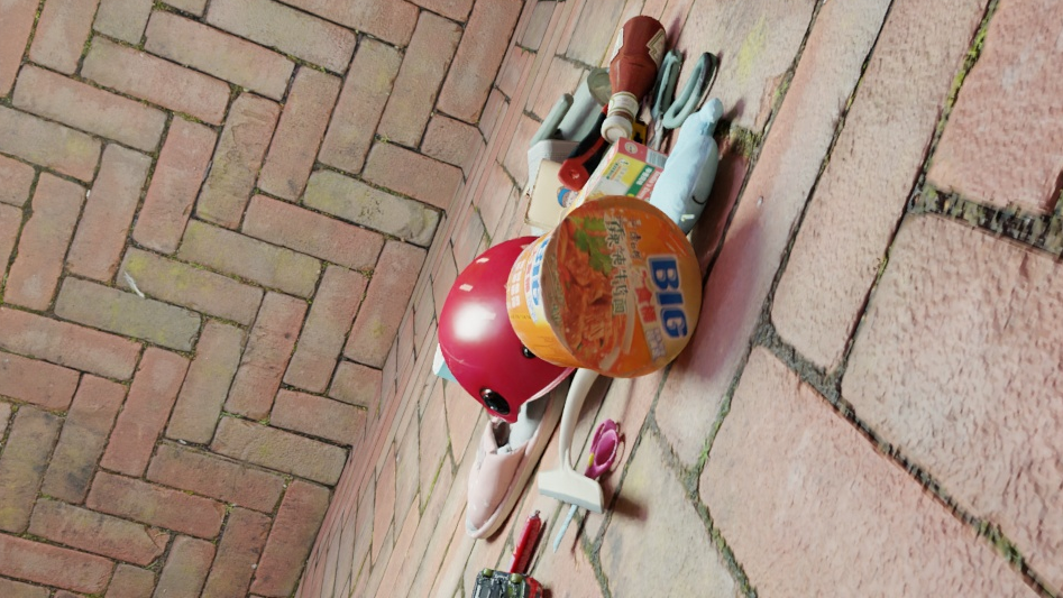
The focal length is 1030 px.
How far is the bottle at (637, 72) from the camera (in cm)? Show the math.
Edge pixels: (652, 17), (609, 143)
True size across the line of sight ≈ 15.9 cm
Apparent size = √((652 − 609)² + (143 − 17)²) = 133 px
Distance = focal length × true size ÷ apparent size = 1030 × 15.9 ÷ 133 = 123.1 cm
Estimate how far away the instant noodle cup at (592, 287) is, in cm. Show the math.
Edge pixels: (506, 287), (702, 287)
True size across the line of sight ≈ 16.8 cm
Apparent size = 702 − 506 = 196 px
Distance = focal length × true size ÷ apparent size = 1030 × 16.8 ÷ 196 = 88.3 cm
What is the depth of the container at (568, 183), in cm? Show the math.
Edge pixels: (599, 137), (534, 233)
True size across the line of sight ≈ 14.3 cm
Apparent size = √((599 − 534)² + (233 − 137)²) = 116 px
Distance = focal length × true size ÷ apparent size = 1030 × 14.3 ÷ 116 = 127.0 cm
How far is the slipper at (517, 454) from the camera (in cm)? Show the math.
Edge pixels: (551, 390), (476, 539)
True size across the line of sight ≈ 19.6 cm
Apparent size = √((551 − 476)² + (539 − 390)²) = 167 px
Distance = focal length × true size ÷ apparent size = 1030 × 19.6 ÷ 167 = 120.9 cm
